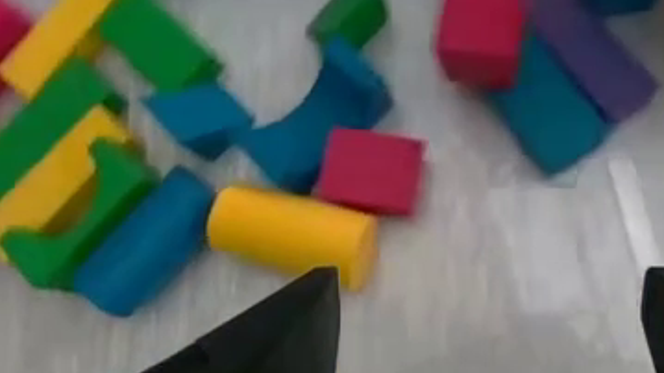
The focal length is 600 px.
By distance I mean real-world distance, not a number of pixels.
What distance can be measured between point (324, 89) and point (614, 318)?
153 millimetres

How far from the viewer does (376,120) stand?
26.3 cm

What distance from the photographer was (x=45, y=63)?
31.2cm

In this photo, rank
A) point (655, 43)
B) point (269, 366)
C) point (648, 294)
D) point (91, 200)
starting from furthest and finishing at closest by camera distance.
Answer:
point (91, 200), point (655, 43), point (648, 294), point (269, 366)

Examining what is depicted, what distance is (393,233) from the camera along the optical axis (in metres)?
0.255

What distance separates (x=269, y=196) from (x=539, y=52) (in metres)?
0.124

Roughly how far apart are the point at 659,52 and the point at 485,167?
9.0 cm

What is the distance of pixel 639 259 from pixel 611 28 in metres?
0.101

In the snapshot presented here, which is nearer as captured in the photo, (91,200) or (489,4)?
(489,4)

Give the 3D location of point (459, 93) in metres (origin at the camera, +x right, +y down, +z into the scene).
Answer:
(0.057, -0.041, 0.262)

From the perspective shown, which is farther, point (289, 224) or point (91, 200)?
point (91, 200)

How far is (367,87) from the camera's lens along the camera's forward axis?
246 mm

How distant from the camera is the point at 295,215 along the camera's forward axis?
0.772 feet

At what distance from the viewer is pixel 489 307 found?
23.4 cm

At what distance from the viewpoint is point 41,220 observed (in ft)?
0.927

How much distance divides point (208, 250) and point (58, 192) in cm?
7.0

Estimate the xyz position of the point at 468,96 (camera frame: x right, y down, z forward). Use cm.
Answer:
(6.1, -4.0, 26.1)

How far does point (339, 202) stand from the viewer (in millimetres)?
245

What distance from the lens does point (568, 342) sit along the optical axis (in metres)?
0.221

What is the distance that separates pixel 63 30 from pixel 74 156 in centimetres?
6.8

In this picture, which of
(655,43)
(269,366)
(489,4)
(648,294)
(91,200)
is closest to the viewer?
(269,366)

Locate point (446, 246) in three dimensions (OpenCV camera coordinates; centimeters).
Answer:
(4.8, 2.5, 24.6)
